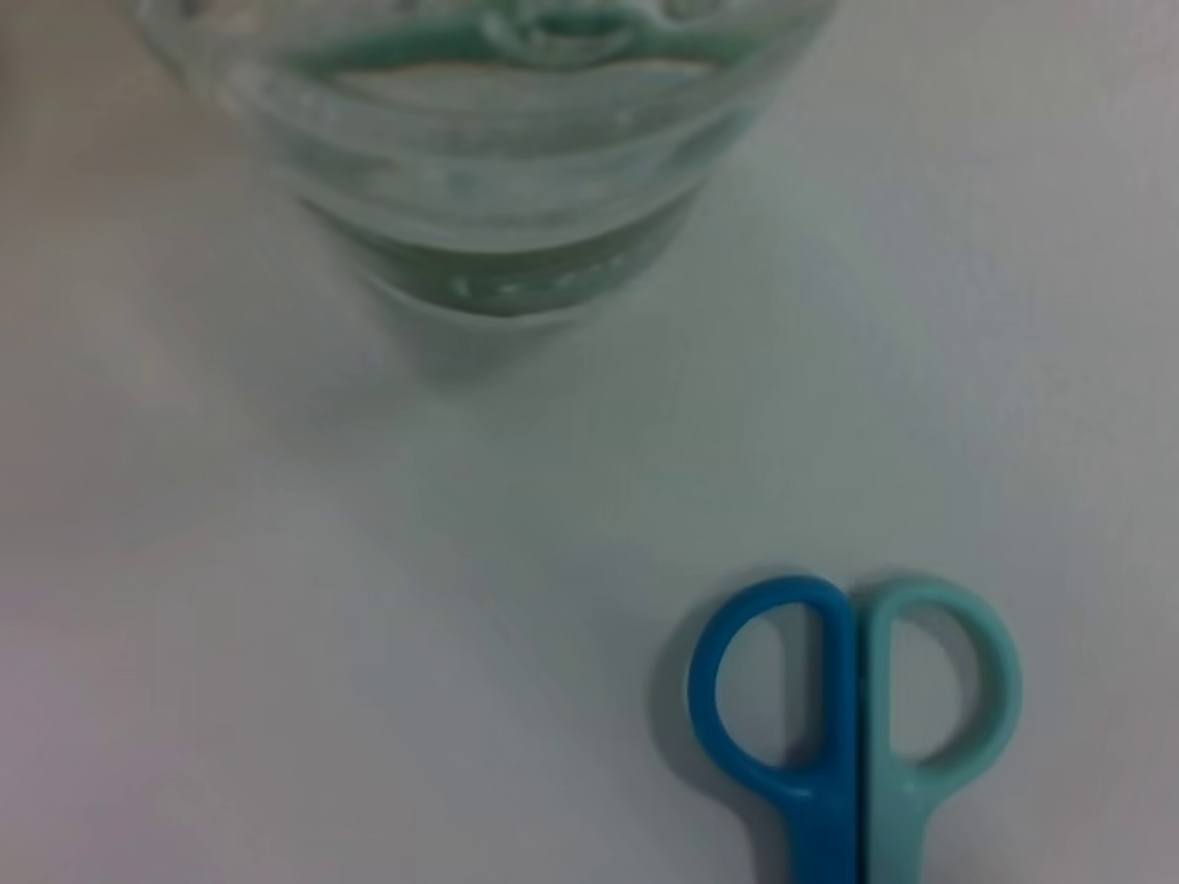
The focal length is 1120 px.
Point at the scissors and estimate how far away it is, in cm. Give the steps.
Location: (857, 809)
Edges: (695, 730), (1014, 730)
Size in pixels = 1014 - 695 = 319 px
Physical size ≈ 5.2 cm
Depth = focal length · physical size / size in pixels = 1120 · 5.2 / 319 = 18.3 cm
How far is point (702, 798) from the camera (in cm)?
18.5
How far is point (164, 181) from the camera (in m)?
0.18
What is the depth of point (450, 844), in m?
0.18
